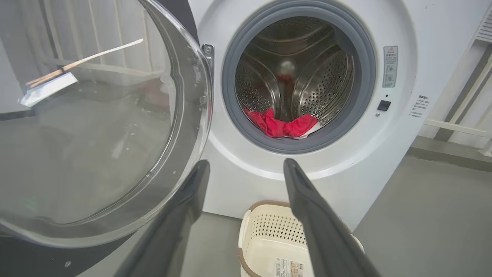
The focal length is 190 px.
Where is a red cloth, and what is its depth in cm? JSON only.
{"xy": [277, 129], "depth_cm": 51.9}
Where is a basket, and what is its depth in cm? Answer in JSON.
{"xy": [272, 251], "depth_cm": 54.3}
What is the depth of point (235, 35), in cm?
37.9
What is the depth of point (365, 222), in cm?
67.8
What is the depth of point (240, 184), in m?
0.541
